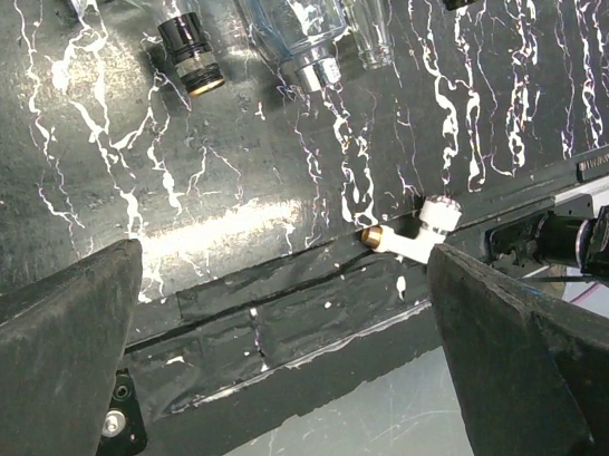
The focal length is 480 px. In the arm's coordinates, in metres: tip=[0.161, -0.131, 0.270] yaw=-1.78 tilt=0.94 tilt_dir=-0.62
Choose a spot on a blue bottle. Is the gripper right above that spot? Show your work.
Blue bottle: pixel (290, 1)
Where the gripper would land: (130, 203)
Offset right in the image ≈ 0.101 m
Offset up in the image ≈ 0.149 m
Image right, in the arm's axes = (cos(yaw), sin(yaw)) = (cos(-1.78), sin(-1.78)) = (-0.208, -0.978)
Image up, in the arm's axes = (-sin(yaw), cos(yaw)) = (0.978, -0.208)
Move = offset right × image right + offset up × image up = 0.101 × (-0.208, -0.978) + 0.149 × (0.978, -0.208) = (0.125, -0.130) m
Target = tip + move = (0.161, -0.131) + (0.125, -0.130) = (0.286, -0.261) m
Length of the move = √(0.125² + (-0.130)²) = 0.180 m
Lined up (within 0.02 m)? 0.180 ≥ 0.02, so no
